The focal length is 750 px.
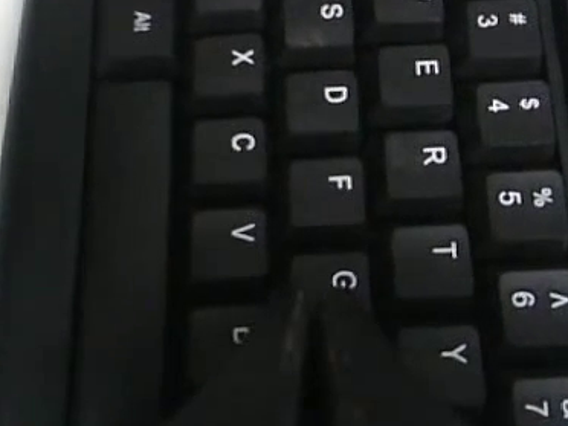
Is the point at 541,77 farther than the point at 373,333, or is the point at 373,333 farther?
the point at 541,77

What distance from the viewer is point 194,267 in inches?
5.70

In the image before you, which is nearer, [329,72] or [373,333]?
[373,333]

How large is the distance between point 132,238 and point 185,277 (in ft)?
0.043

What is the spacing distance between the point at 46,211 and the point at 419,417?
0.100 m

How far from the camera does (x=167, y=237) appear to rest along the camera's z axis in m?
0.147

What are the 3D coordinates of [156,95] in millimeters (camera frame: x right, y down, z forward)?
(-26, -24, 156)

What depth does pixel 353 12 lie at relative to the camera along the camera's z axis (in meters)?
0.160

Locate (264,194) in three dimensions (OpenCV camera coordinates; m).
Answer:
(-0.004, -0.004, 0.149)

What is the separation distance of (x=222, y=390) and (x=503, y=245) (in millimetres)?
77

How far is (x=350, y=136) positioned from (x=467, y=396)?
0.176 ft

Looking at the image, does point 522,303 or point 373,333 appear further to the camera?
point 522,303

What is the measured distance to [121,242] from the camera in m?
0.148

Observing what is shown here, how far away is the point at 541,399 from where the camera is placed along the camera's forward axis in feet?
0.437

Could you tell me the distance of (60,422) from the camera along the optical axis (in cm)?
14.2

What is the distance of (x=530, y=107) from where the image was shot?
0.488 feet

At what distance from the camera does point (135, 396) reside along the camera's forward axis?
140mm

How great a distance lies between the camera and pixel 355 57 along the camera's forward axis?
0.513ft

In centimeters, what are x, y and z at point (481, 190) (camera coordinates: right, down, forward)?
(3.8, -0.4, 14.6)

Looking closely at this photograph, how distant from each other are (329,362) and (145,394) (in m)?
0.058

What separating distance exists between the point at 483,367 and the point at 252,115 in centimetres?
6.6
